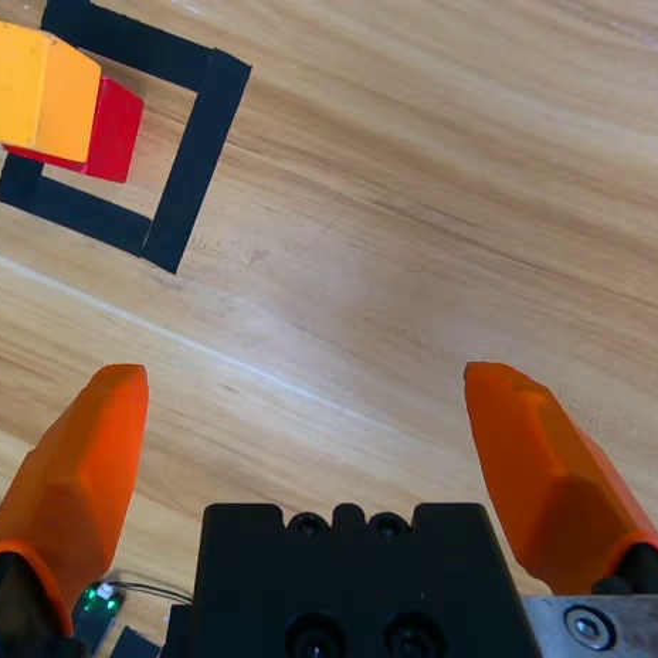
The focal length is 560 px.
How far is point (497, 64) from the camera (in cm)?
23.6
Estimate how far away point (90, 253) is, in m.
0.279
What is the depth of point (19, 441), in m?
0.305
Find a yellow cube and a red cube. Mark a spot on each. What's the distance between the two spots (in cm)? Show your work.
Yellow cube: pixel (16, 85), depth: about 18.7 cm
Red cube: pixel (119, 107), depth: about 23.9 cm
Offset across the image: about 2.5 cm
Depth offset = 23.9 - 18.7 = 5.2 cm
Total distance = sqrt(offset across the image^2 + depth offset^2) = sqrt(2.5^2 + 5.2^2) = 5.8 cm
